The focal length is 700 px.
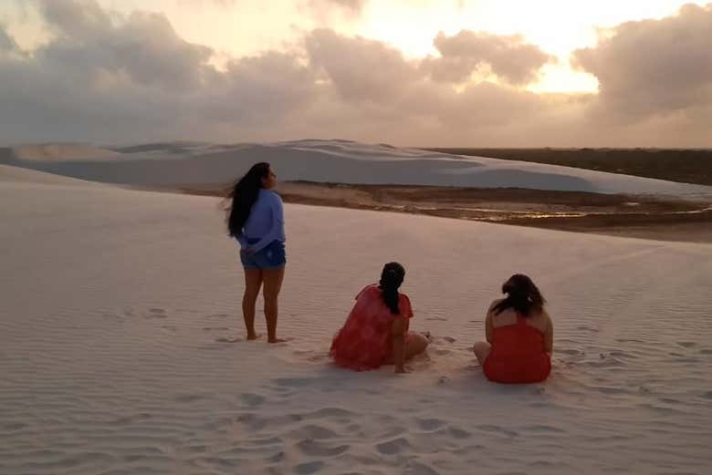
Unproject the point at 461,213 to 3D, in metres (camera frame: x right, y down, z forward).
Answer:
(3.32, -0.75, 21.97)

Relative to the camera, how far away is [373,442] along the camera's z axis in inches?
157

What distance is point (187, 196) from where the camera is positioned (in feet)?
62.7

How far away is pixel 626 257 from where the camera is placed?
11484 millimetres

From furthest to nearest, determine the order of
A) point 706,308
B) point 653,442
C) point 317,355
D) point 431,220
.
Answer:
point 431,220 > point 706,308 > point 317,355 > point 653,442

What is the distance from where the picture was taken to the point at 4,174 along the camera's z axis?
25.5m

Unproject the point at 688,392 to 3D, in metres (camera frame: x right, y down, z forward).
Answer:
(2.33, 1.09, 4.88)

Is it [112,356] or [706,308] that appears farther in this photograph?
[706,308]

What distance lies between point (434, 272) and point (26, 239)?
632 centimetres

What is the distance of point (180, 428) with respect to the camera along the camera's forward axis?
423 centimetres

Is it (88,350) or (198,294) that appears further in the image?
(198,294)

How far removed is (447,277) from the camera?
9.88 m

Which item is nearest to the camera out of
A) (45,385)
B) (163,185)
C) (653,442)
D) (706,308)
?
(653,442)

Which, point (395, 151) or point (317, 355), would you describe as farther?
point (395, 151)

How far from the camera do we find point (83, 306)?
7.50m

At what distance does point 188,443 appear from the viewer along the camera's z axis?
4.01 meters

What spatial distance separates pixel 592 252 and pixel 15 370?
31.2 ft

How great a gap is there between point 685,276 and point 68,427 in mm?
8421

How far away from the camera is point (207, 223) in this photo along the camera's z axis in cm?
1365

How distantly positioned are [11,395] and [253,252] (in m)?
2.13

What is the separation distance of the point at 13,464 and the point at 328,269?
21.9 ft

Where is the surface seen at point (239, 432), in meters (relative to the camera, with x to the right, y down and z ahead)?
(-0.69, 1.16, 4.16)

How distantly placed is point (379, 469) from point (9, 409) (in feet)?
8.28
